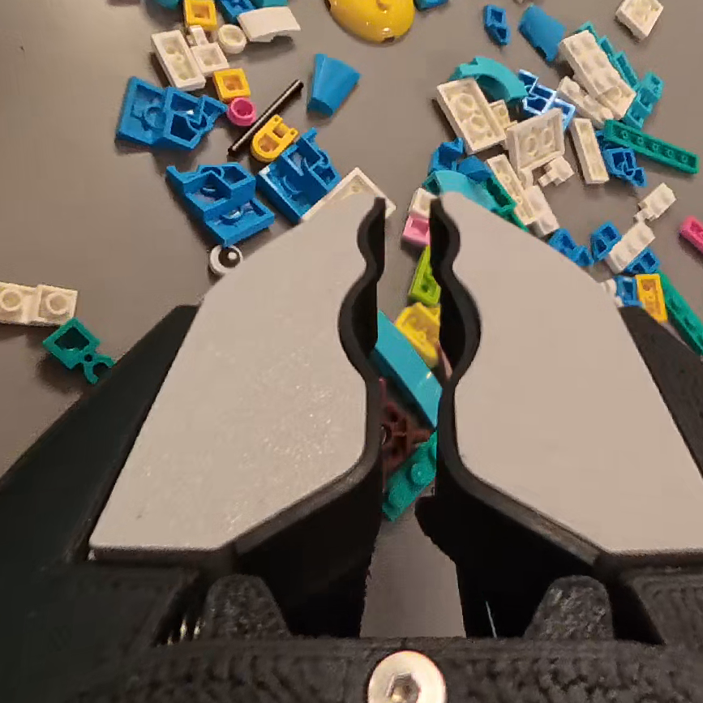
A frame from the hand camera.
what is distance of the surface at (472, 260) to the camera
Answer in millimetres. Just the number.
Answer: 100
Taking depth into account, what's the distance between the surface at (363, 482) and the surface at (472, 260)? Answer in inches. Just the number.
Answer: 1.7
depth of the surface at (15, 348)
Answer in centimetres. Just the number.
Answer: 14.6
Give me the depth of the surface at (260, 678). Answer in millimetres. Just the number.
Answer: 56
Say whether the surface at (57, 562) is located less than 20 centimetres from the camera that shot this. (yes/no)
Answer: Yes.
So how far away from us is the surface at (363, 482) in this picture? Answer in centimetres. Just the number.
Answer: 7.4
